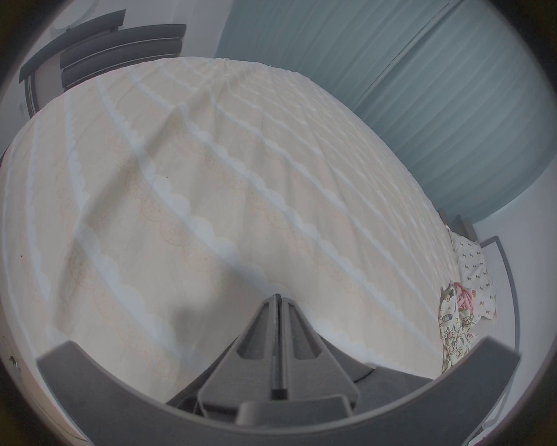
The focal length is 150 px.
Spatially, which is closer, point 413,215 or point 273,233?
point 273,233

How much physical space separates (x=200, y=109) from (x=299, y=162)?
16.6cm

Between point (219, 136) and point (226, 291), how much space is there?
17.2cm

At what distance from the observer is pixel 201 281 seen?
97 mm

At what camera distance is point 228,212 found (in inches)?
5.08

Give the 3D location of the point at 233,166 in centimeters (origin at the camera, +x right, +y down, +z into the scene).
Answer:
(-4.7, -6.1, 15.4)

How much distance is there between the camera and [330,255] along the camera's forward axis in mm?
161

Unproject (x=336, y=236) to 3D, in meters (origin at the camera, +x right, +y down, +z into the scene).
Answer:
(0.071, 0.016, 0.177)

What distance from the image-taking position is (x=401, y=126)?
2.809ft

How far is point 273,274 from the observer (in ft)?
0.41

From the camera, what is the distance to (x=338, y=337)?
0.12 meters

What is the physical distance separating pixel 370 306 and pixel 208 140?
0.28 m

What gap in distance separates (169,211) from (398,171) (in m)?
0.83

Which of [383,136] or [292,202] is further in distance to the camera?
[383,136]

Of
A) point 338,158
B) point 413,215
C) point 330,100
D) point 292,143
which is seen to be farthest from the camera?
point 330,100

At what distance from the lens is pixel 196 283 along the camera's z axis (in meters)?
0.10

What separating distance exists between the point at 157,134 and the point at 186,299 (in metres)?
0.17

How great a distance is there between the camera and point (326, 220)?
0.18 meters

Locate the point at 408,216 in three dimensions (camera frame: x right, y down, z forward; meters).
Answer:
(0.380, -0.020, 0.353)

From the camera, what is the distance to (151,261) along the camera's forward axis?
8.5 cm

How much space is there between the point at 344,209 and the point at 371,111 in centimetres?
130.7

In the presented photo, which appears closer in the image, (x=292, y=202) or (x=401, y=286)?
(x=292, y=202)

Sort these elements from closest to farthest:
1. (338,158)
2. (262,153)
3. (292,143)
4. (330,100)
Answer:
(262,153)
(292,143)
(338,158)
(330,100)
